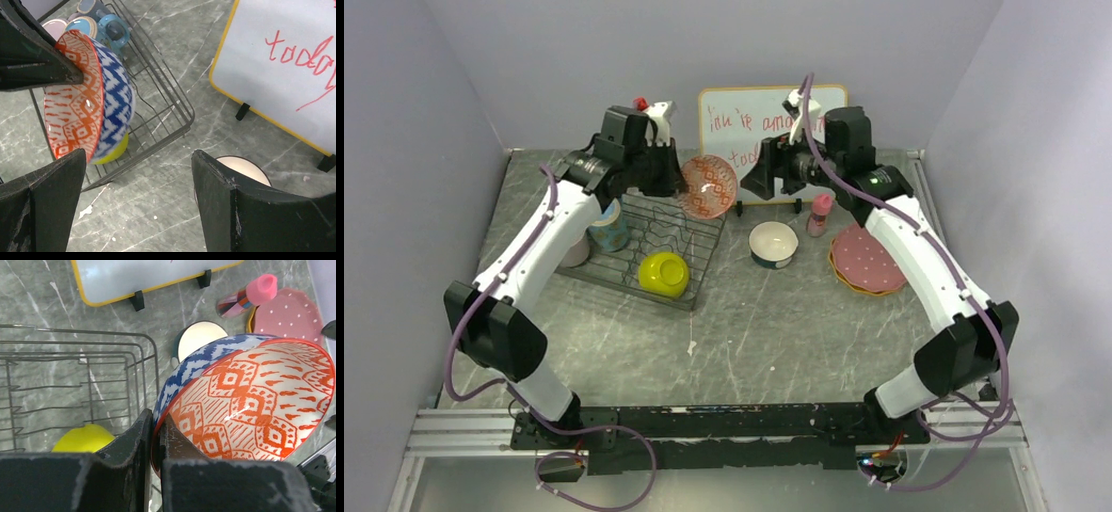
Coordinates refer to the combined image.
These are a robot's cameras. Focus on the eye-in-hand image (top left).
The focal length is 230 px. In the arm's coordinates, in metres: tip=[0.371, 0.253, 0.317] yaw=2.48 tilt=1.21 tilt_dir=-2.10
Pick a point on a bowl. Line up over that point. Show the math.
Bowl: at (94, 100)
Spot straight below the gripper: (197, 183)
Gap right in the picture ≈ -0.071 m
Gap up in the picture ≈ 0.070 m
Picture right, in the arm's axes = (cos(yaw), sin(yaw)) = (cos(2.48), sin(2.48)) = (-0.789, 0.614)
Picture up, in the arm's axes = (-sin(yaw), cos(yaw)) = (-0.614, -0.789)
Move = gap right * picture right + gap up * picture up = -0.071 * (-0.789, 0.614) + 0.070 * (-0.614, -0.789) = (0.013, -0.099) m
Target = tip + move = (0.371, 0.253) + (0.013, -0.099) = (0.384, 0.154) m
Length of the move = sqrt(0.013^2 + (-0.099)^2) = 0.100 m
Lined up to begin with (within 0.02 m)? 0.100 >= 0.02, so no
